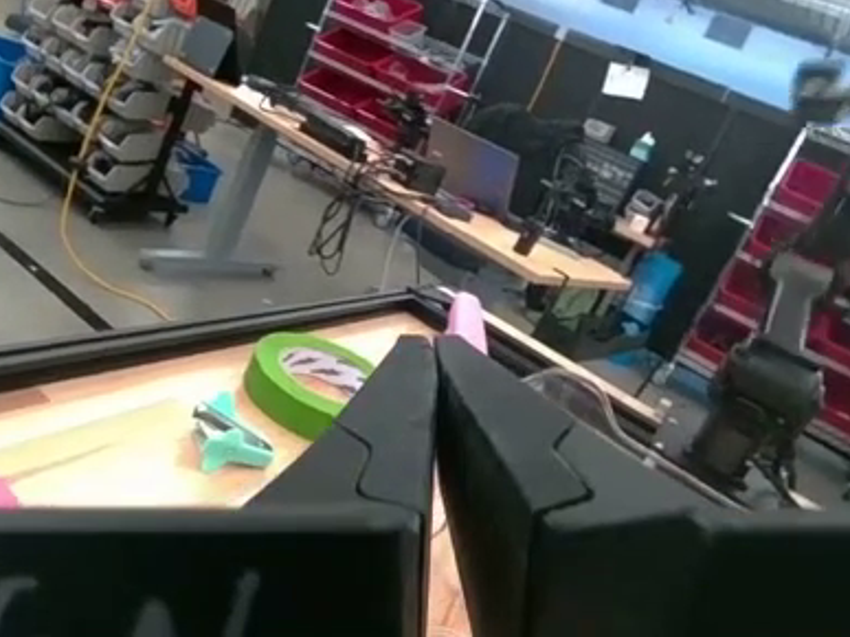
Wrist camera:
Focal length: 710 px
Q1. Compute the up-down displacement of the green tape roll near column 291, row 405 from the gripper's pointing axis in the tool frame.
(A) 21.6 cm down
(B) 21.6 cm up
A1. A

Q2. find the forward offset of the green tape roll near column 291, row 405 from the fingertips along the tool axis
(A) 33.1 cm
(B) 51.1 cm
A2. A

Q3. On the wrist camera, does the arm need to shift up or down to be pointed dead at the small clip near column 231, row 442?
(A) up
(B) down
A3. B

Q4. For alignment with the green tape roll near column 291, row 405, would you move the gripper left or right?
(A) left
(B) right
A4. A

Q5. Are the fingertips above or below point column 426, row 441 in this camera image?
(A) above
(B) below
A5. A

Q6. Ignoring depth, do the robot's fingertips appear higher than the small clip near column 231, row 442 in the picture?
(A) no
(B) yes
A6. B

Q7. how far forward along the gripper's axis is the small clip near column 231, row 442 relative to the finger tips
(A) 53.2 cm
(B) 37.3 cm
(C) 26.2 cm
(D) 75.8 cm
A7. C

